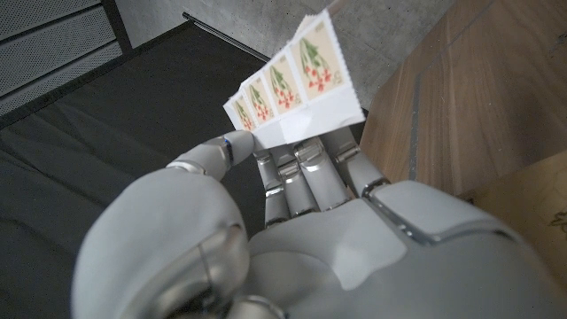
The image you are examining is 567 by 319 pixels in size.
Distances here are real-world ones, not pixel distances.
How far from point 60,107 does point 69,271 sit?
15.84 inches

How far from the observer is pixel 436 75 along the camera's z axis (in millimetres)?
457

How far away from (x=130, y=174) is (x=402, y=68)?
2.927ft

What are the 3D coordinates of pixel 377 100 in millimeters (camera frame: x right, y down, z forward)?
(383, -229, 766)

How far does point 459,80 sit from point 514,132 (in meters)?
0.191

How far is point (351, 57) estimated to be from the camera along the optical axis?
2.632 ft

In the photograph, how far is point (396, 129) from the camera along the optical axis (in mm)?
505

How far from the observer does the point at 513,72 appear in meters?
0.271

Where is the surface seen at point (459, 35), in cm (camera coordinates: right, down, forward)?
(41.7, -27.6, 45.7)

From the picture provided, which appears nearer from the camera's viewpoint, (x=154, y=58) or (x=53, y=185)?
(x=53, y=185)

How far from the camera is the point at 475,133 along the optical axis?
0.280 meters

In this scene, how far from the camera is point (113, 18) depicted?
1205 mm

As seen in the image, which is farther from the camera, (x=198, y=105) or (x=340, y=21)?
(x=340, y=21)

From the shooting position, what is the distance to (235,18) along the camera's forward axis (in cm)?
93.3

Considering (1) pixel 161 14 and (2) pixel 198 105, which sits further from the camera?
(1) pixel 161 14

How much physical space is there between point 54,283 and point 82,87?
1.593 ft

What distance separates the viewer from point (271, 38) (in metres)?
0.922

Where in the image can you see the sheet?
(297,79)
